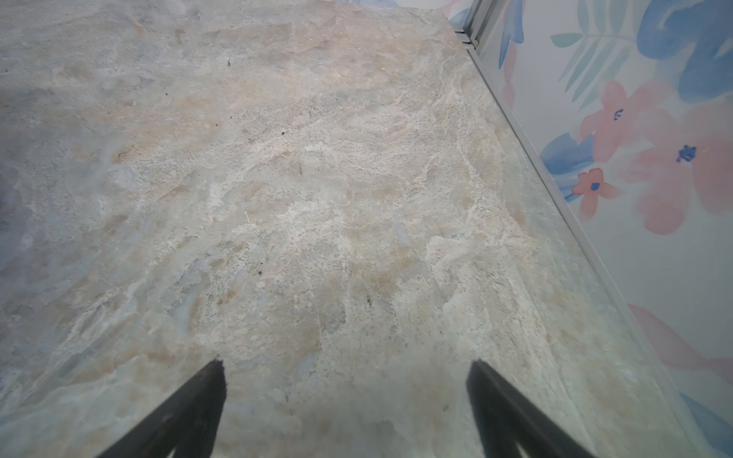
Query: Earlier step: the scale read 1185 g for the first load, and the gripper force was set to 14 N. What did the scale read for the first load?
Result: 1185 g
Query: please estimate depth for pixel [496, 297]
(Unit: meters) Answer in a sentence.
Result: Looking through the camera, pixel [496, 297] is about 0.194 m away.
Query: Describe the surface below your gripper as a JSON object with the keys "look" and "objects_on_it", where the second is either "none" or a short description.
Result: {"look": "beige and grey, stone-like with mottled veining", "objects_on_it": "none"}
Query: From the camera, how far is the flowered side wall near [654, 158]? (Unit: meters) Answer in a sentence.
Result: The distance between the lens and the flowered side wall near [654, 158] is 0.229 m.
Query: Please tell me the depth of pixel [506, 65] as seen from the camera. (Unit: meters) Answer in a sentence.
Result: The camera's distance to pixel [506, 65] comes out to 0.392 m.
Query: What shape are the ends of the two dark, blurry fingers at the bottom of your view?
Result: rounded
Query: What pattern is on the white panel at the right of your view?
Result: pink and blue flowers
